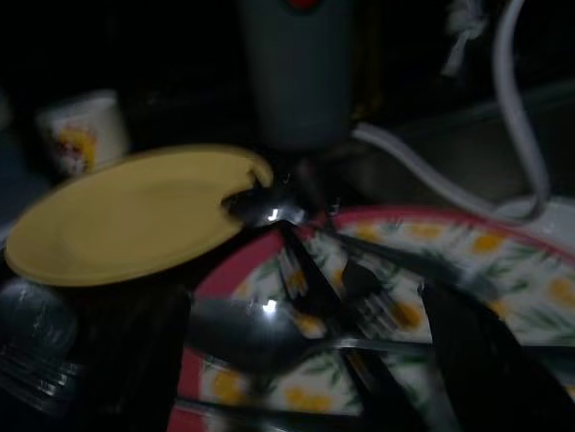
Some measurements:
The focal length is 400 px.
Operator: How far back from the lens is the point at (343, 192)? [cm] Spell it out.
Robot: Thirty-three centimetres.
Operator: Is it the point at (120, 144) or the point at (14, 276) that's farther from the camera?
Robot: The point at (120, 144).
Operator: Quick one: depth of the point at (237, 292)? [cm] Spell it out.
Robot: Twenty-two centimetres.
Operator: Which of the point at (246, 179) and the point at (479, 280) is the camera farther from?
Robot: The point at (246, 179).
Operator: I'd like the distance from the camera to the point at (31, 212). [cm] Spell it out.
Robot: Thirty-one centimetres.
